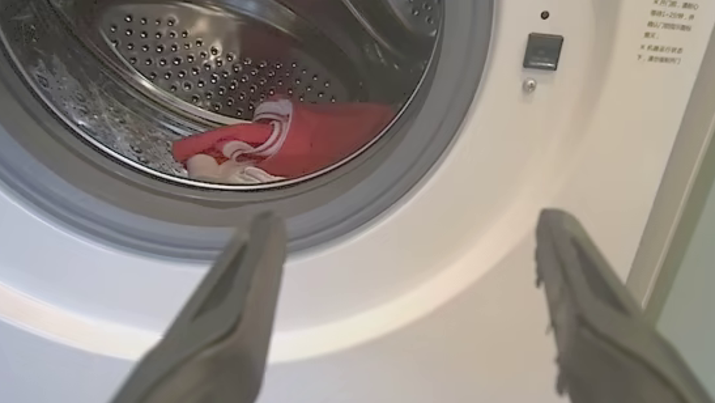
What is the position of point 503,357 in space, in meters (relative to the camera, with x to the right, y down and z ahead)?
(0.111, 0.118, 0.488)

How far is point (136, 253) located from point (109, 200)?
0.040 meters

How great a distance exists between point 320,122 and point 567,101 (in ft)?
0.856

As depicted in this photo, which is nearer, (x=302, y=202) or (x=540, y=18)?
(x=540, y=18)

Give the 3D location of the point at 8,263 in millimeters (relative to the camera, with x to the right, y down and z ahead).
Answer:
(-228, 40, 450)

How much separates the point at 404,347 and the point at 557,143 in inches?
7.41

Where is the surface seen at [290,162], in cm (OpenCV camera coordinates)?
(-5.8, -3.5, 58.1)

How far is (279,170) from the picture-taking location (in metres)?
0.583

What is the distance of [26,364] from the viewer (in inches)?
18.84

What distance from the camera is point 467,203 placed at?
42.9cm

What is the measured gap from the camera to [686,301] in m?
0.470

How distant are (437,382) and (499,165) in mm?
187

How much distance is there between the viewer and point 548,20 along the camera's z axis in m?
0.359

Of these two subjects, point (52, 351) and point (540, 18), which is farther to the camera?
point (52, 351)

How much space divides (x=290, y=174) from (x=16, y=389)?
0.253m

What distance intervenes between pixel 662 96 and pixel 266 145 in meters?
0.352

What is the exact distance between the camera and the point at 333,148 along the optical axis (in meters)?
0.567

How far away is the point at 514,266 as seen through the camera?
17.24 inches

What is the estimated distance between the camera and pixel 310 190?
0.463 metres

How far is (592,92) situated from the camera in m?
0.372
